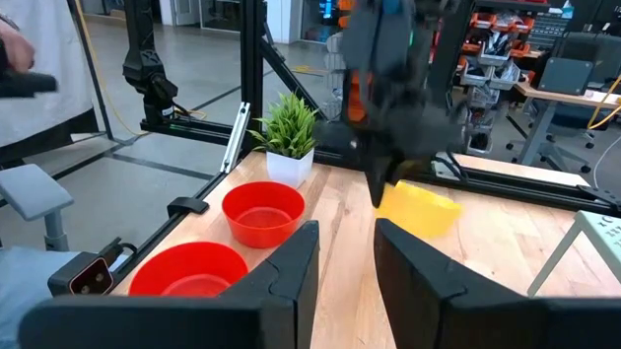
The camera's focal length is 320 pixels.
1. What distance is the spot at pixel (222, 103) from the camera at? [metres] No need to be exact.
3.10 metres, roughly.
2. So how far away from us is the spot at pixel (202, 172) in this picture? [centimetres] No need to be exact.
Somewhere near 210 centimetres.
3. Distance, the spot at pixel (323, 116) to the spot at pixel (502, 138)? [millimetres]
Looks like 3170 millimetres.
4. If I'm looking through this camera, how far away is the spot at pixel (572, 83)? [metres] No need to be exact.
About 1.81 metres.
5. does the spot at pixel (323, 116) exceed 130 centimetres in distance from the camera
no
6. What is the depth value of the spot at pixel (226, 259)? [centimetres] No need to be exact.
The camera is 38 centimetres from the spot at pixel (226, 259).
